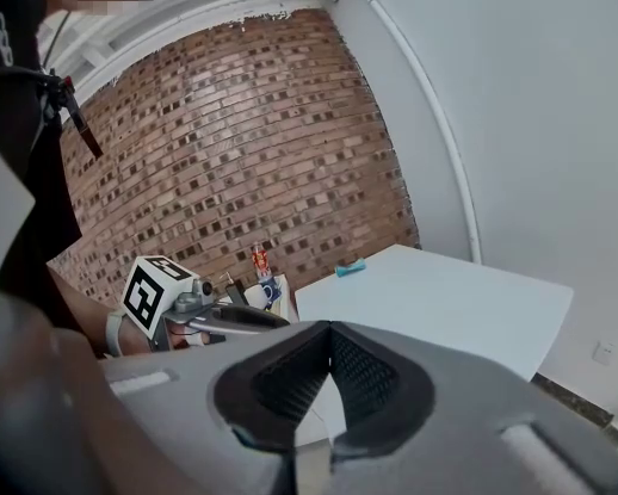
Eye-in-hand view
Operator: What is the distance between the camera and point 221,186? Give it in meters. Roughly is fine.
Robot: 0.84 m or so.
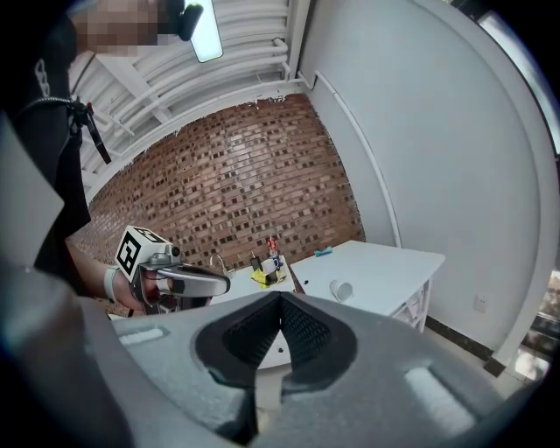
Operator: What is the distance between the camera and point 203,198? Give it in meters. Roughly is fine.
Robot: 1.11 m or so.
